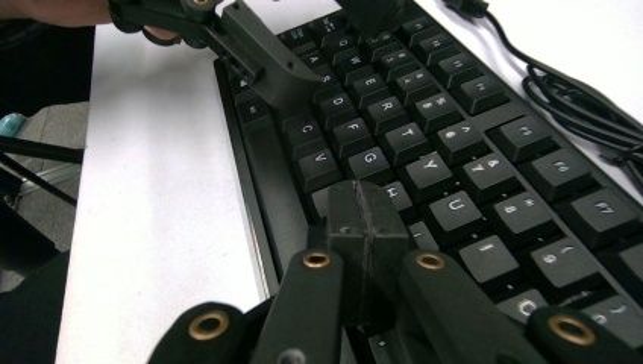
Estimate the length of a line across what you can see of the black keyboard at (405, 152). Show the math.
True size ≈ 17.3 cm
Edge pixels: (226, 116), (635, 200)
Size in the image = √((635 - 226)² + (200 - 116)²) = 418 px
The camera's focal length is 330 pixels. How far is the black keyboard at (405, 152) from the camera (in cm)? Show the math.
Depth = focal length × true size / size in the image = 330 × 17.3 / 418 = 13.7 cm
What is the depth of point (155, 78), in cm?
23.1
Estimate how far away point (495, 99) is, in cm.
14.2
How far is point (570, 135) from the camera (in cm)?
14.8
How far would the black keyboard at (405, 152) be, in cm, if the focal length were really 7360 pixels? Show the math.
Depth = focal length × true size / size in the image = 7360 × 17.3 / 418 = 304.6 cm
